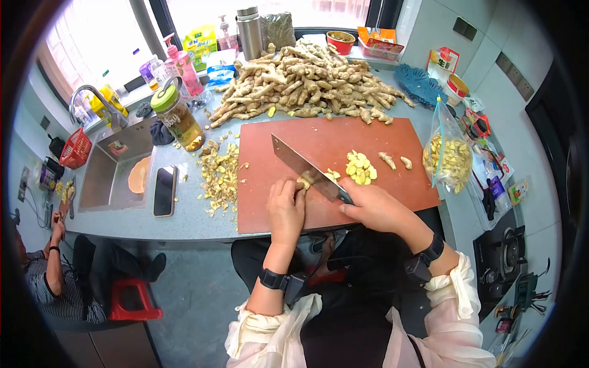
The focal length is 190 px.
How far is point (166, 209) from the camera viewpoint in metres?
0.410

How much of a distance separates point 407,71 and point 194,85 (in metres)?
0.881

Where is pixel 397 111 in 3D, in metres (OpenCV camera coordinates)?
(0.352, -0.236, 0.549)

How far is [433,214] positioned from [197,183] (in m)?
0.675

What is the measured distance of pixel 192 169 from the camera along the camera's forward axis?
0.462 metres

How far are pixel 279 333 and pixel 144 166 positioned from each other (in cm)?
85.9

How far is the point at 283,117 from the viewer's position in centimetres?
53.6

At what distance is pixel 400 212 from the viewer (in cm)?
26.1

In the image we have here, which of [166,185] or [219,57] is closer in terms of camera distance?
[166,185]

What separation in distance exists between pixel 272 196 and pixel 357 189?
161mm

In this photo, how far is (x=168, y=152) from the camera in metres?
0.488

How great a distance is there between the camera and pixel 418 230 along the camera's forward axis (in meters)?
0.248

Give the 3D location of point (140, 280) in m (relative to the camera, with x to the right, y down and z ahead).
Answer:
(-1.188, 0.775, 0.909)

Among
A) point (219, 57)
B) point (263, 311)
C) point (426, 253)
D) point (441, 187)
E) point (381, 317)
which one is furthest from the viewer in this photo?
point (219, 57)

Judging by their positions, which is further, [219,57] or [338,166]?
[219,57]

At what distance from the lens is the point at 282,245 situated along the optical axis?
1.148 ft

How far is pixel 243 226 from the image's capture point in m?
0.399

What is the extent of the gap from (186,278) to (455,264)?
1441 millimetres

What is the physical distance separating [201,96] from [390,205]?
2.210ft

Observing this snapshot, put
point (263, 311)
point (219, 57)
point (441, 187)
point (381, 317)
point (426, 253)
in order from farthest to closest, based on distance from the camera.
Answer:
point (219, 57), point (441, 187), point (381, 317), point (263, 311), point (426, 253)

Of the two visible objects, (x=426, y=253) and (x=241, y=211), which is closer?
(x=426, y=253)

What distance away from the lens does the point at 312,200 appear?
41.9cm

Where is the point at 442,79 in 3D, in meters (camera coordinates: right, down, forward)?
(0.662, -0.455, 0.560)
